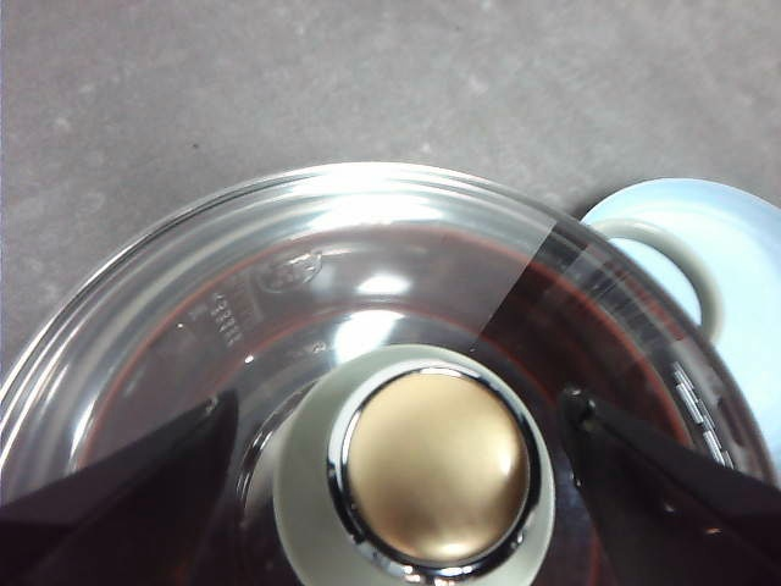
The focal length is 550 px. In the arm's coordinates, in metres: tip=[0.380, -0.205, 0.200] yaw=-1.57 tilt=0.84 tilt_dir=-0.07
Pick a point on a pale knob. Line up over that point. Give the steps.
Pale knob: at (437, 458)
Going straight down, the gripper lands at: (399, 405)
Error right in the picture ≈ 0.008 m
Error up in the picture ≈ -0.014 m
Picture right, in the arm's axes = (cos(yaw), sin(yaw)) = (cos(-1.57), sin(-1.57)) = (0.001, -1.000)
Picture up, in the arm's axes = (-sin(yaw), cos(yaw)) = (1.000, 0.001)
Move = error right × picture right + error up × picture up = 0.008 × (0.001, -1.000) + (-0.014) × (1.000, 0.001) = (-0.014, -0.008) m
New position = tip + move = (0.380, -0.205) + (-0.014, -0.008) = (0.366, -0.213) m
Distance to move = √((-0.014)² + (-0.008)²) = 0.016 m
Lined up before the move (within 0.02 m)? 0.016 < 0.02, so yes
